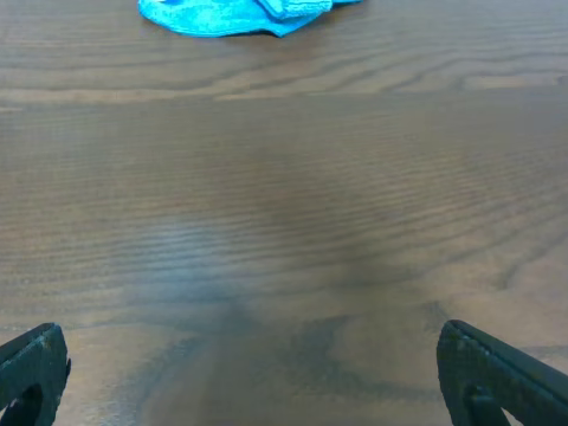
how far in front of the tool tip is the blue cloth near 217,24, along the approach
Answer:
0.306m
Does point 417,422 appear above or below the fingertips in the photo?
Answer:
Below
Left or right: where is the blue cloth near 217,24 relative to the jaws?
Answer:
Left
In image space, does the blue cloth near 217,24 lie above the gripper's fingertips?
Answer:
Yes
